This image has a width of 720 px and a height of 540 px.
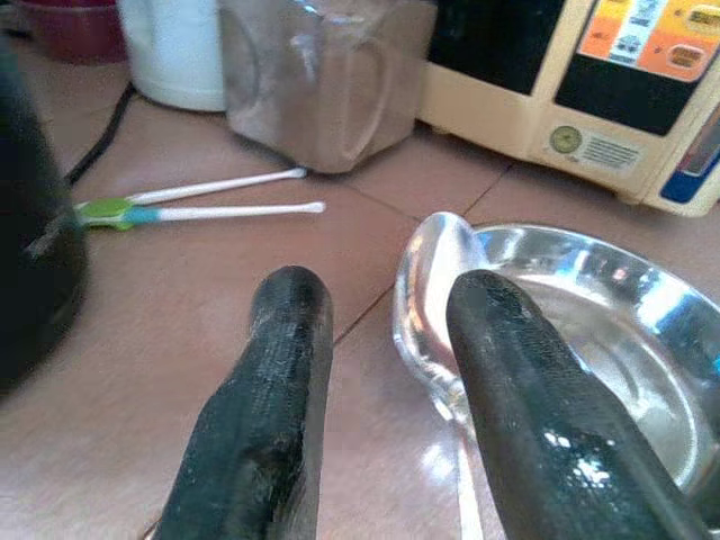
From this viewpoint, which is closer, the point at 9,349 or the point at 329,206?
the point at 9,349

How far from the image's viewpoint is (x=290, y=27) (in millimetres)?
257

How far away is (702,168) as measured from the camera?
278mm

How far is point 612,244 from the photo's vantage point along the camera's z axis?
0.247 meters

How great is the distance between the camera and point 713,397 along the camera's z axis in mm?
209

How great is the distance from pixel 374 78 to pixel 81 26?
27.9cm

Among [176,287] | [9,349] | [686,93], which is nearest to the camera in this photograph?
[9,349]

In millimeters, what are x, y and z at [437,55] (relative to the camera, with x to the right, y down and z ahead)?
(54, -156, 328)

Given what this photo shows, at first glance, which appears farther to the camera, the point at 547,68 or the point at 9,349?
the point at 547,68

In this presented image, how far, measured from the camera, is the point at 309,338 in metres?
0.076

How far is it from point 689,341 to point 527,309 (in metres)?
0.199

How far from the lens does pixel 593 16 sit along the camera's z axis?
26.4 cm

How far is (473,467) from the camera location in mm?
182

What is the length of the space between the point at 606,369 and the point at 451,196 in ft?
0.505

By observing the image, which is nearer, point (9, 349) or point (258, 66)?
point (9, 349)

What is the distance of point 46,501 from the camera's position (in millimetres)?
155

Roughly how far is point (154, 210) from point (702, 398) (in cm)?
29.5

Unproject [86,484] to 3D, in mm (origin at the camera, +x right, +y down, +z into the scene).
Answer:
(-99, 77, 160)

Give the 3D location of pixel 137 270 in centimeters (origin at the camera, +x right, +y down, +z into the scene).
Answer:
(-11.8, 0.1, 23.6)

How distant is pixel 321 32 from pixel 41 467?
0.239 meters

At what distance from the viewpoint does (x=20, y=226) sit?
164mm

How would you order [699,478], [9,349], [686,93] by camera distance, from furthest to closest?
[686,93], [699,478], [9,349]
